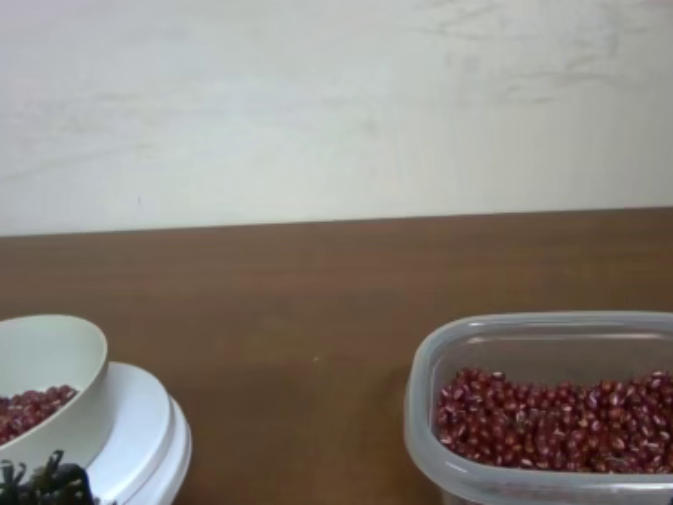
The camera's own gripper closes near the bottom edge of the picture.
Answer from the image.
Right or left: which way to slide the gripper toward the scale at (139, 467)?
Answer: Left.
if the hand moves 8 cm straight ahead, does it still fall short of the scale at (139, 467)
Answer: Yes.
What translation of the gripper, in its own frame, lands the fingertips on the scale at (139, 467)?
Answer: Left 12.4 cm, down 13.3 cm, forward 15.5 cm.
